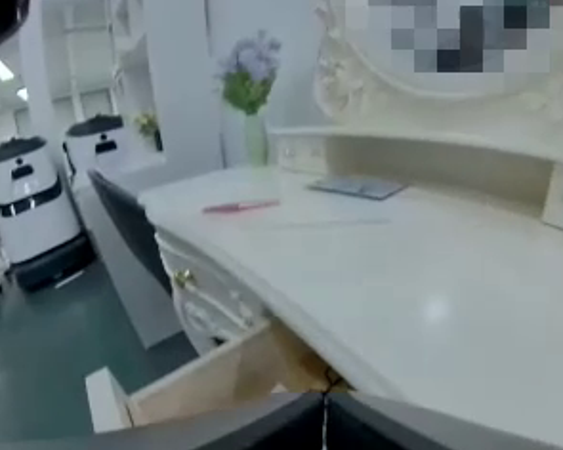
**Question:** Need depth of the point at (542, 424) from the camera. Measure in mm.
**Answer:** approximately 80 mm

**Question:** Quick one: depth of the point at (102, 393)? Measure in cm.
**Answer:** approximately 17.8 cm

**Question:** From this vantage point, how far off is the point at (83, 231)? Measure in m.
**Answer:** approximately 2.122 m

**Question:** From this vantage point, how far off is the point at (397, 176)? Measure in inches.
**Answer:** approximately 19.8 in

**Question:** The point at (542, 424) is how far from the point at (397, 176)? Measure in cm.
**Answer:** approximately 47.2 cm

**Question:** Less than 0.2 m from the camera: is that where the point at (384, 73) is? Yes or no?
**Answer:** no

